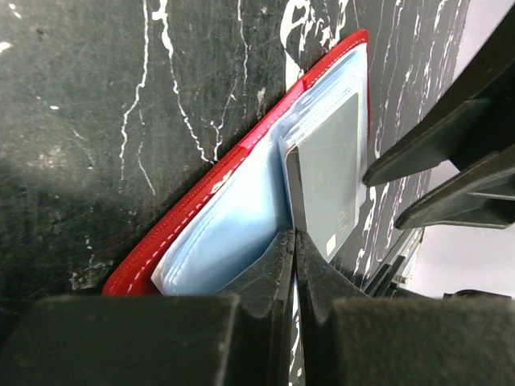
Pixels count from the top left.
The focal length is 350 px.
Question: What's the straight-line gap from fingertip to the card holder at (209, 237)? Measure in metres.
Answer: ~0.054 m

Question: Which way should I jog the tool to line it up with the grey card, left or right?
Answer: Right

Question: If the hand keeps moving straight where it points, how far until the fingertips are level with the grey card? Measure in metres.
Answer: ~0.023 m

